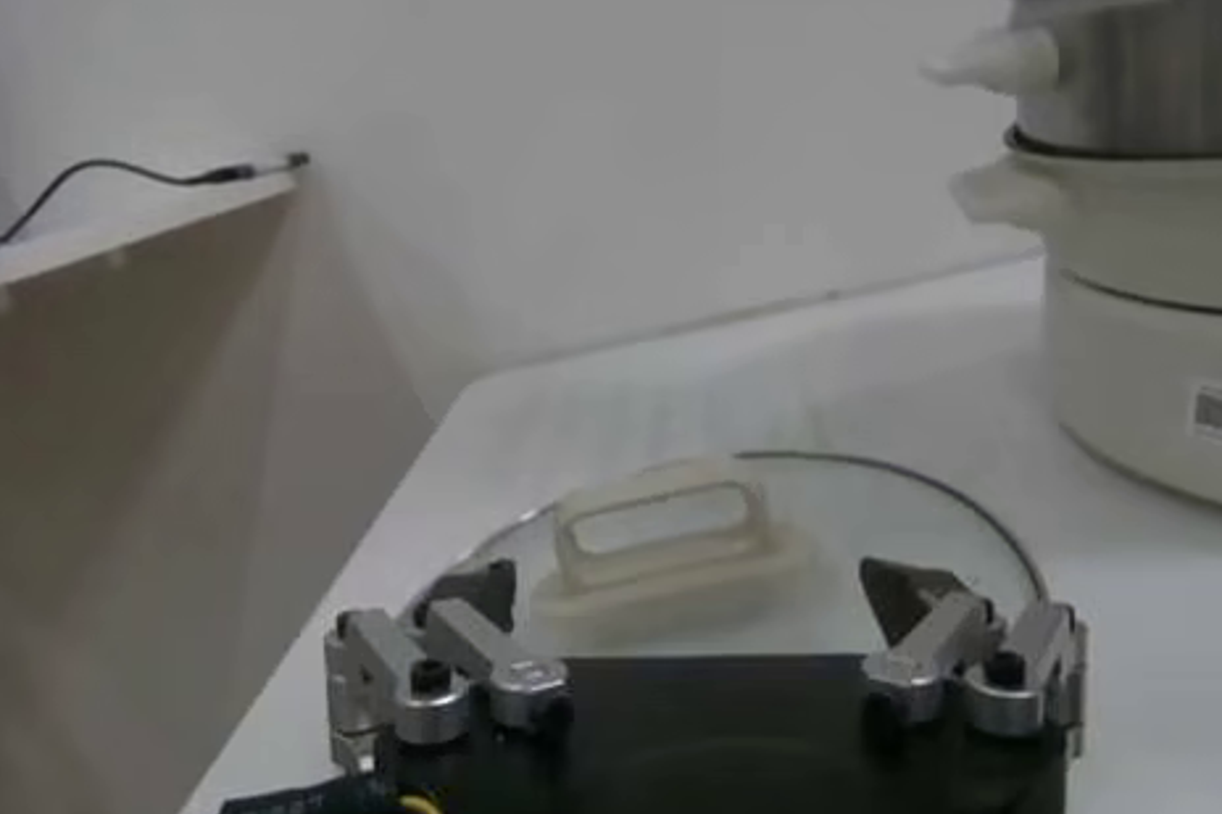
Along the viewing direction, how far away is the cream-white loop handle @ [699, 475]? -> The range from the camera to the cream-white loop handle @ [699, 475] is 34.6 centimetres.
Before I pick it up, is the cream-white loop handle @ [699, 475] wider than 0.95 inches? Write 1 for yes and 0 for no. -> 1
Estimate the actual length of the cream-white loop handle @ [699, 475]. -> At full length, the cream-white loop handle @ [699, 475] measures close to 8.9 centimetres.
